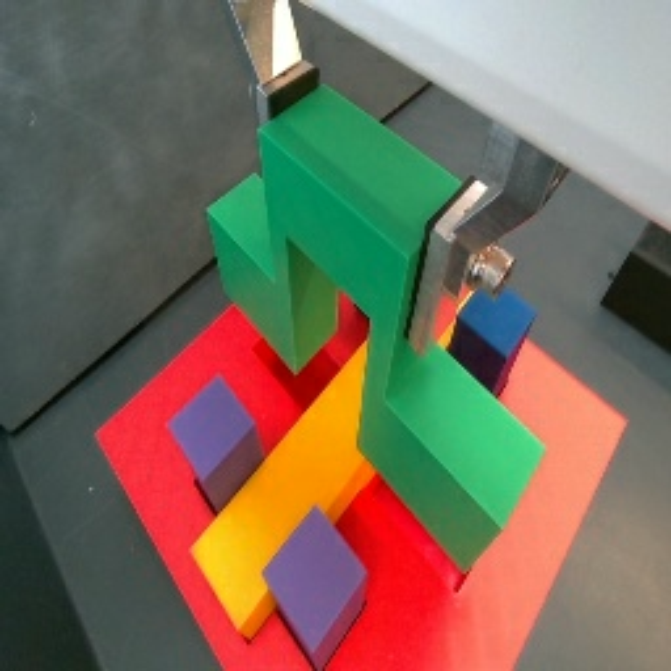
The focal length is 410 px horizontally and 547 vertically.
**Depth order question: does point (404, 389) come after point (643, 289) going away from the camera? Return a boolean.**
false

**Farther one, point (300, 585) or point (234, 475)?**
point (234, 475)

**Which of these is closer to the viewer: point (129, 646) or point (480, 488)?**
point (480, 488)

**Distance between point (643, 289) and point (300, 585) please
Roughly is fine.**
321mm

**I'd like the distance from the camera to point (556, 564). Roughly is fine.**
208mm

